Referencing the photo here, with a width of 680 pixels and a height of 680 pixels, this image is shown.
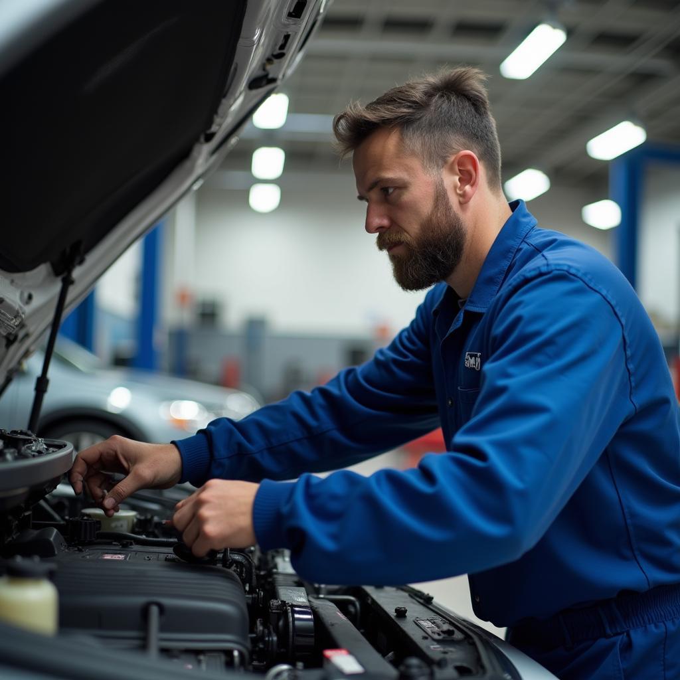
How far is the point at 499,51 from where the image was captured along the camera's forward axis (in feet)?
25.8

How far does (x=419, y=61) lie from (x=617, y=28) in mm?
2213

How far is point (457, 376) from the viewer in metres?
1.39

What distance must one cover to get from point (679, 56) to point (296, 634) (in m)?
9.19

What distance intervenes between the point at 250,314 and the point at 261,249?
128 centimetres

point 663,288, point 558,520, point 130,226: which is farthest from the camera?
point 663,288

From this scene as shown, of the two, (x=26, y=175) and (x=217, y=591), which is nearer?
(x=217, y=591)

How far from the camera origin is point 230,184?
45.6 feet

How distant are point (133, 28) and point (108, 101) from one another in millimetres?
159

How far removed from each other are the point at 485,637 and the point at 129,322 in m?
12.8

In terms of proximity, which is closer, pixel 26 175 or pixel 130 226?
pixel 26 175

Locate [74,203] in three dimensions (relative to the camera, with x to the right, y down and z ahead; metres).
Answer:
(-0.51, -0.26, 1.44)

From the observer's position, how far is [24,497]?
40.2 inches

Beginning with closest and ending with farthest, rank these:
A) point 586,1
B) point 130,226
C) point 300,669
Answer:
point 300,669 → point 130,226 → point 586,1

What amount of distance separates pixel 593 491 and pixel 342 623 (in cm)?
45

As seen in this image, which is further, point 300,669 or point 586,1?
point 586,1

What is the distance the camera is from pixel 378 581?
0.91 metres

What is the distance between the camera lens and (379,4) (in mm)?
7266

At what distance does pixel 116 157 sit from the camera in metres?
1.42

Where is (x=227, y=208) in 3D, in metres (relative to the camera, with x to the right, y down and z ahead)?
(-2.14, -2.49, 14.27)

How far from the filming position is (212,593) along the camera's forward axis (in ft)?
3.43

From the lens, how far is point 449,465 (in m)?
0.91

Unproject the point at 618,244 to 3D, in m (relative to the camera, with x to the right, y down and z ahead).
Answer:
(2.75, -0.94, 7.41)
